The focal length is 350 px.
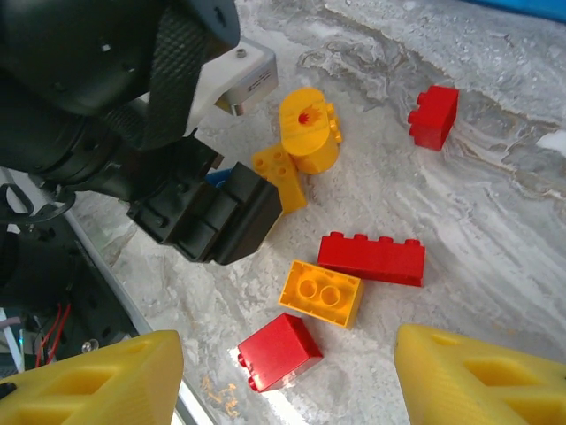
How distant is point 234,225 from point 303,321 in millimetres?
87

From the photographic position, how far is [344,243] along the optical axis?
0.219 metres

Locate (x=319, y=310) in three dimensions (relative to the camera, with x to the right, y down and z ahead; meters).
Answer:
(0.023, 0.062, 0.221)

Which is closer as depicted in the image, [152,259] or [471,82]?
[471,82]

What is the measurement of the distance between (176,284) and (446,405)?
10.14 inches

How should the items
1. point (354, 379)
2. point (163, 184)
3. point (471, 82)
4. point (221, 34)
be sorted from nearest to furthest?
point (221, 34) < point (163, 184) < point (354, 379) < point (471, 82)

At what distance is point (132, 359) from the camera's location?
7.4cm

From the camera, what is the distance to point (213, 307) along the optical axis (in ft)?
0.890

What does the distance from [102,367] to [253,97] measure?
16.1 centimetres

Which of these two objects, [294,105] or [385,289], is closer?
[385,289]

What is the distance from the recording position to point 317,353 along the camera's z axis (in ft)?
0.724

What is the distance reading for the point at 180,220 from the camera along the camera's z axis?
188 millimetres

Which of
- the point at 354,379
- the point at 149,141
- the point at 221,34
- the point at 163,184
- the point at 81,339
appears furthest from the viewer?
the point at 81,339

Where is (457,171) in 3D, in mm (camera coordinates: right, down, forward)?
(121, -29, 240)

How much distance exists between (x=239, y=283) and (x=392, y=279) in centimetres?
11.7

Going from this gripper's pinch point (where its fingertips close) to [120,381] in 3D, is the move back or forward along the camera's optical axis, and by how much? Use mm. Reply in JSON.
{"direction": "back", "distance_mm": 28}

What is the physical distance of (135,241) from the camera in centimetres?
32.7

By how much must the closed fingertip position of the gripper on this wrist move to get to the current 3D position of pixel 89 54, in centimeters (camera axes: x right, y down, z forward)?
(-5.6, -8.0, 0.4)

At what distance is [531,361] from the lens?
0.225ft

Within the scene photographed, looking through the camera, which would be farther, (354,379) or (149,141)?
(354,379)

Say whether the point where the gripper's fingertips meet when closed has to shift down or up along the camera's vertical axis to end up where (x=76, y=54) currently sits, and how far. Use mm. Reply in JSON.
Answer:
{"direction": "up", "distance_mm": 80}

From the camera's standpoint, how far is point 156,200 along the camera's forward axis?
0.194 metres

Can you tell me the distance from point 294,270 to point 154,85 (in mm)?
154

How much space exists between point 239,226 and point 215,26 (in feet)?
0.403

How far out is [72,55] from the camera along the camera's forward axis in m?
0.097

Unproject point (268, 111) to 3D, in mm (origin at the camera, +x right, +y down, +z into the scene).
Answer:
(-15, -96, 326)

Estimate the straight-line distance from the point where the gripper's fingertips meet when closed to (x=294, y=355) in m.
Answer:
0.121
